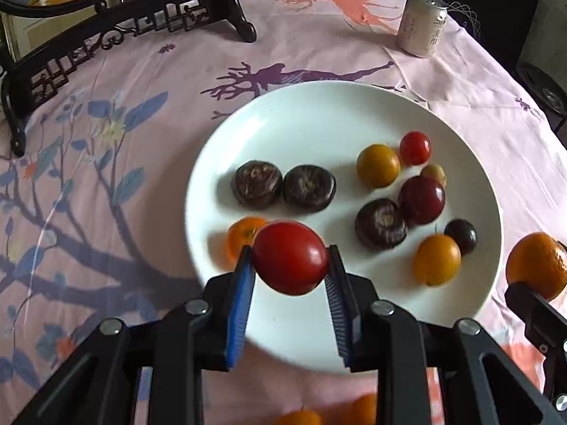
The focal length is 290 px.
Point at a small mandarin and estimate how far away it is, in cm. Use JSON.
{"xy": [241, 236], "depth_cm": 18.5}
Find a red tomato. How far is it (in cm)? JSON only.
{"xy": [291, 257], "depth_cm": 10.7}
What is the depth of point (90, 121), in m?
0.289
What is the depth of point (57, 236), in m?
0.213
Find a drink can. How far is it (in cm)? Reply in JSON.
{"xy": [422, 23], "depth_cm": 33.1}
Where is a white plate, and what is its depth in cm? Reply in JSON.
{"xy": [288, 115], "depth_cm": 26.8}
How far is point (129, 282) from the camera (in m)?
0.196
